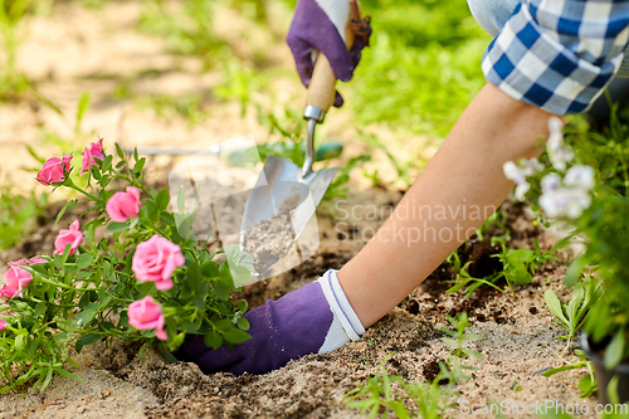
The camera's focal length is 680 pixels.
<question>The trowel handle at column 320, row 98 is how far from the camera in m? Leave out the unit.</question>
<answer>0.69</answer>
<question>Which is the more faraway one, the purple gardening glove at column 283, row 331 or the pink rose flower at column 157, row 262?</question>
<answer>purple gardening glove</answer>
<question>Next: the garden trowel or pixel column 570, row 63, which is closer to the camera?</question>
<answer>pixel column 570, row 63</answer>
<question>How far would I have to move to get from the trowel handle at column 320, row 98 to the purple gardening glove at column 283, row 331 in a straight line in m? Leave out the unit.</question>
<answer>0.25</answer>
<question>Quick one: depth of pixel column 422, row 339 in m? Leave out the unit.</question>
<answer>0.57</answer>
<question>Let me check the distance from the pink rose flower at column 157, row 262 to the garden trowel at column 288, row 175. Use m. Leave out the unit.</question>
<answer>0.29</answer>
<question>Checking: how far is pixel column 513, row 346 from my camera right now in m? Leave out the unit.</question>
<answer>0.55</answer>
